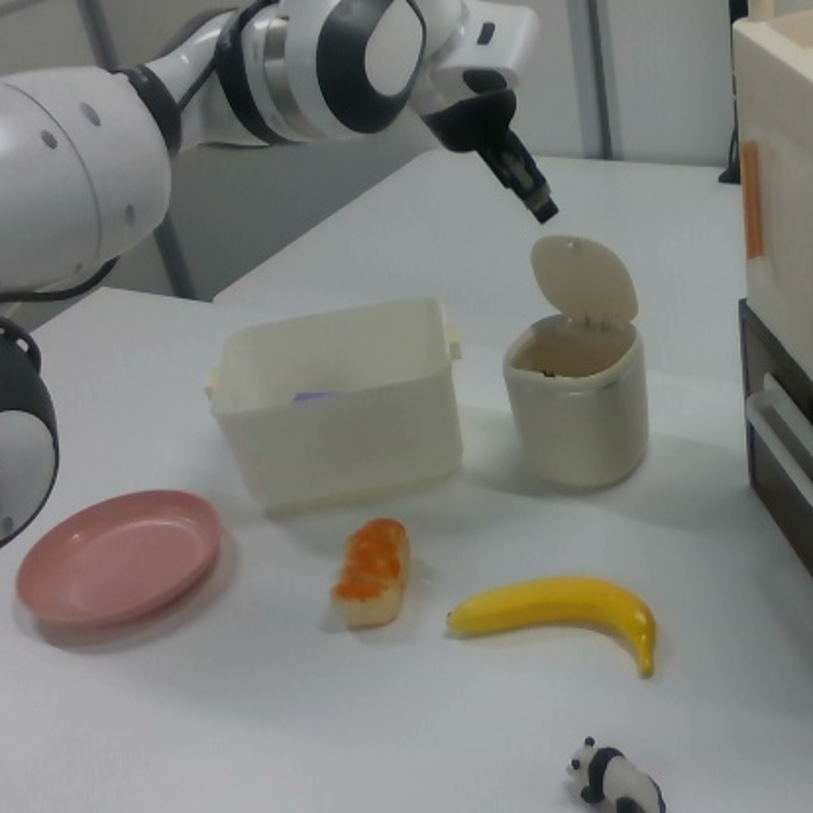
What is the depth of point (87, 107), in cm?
62.5
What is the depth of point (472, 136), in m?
0.959
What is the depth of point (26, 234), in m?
0.595
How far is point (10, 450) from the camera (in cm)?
55.4
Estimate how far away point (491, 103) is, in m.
0.949
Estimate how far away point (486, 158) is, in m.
1.000
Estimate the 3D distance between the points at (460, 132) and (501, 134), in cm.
3.5
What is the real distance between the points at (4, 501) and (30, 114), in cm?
19.9
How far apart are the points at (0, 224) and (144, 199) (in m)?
0.087
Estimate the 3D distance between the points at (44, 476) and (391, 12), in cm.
40.5
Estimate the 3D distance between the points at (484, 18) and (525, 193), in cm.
14.6
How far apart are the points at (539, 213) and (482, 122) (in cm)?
13.4
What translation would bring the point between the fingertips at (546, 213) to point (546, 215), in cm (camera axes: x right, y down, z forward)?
0.0, 0.5, -1.7
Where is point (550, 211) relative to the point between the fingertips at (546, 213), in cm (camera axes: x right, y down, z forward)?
0.4, 0.1, -1.7
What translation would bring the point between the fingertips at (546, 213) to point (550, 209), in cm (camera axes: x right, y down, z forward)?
0.4, 0.0, -1.9
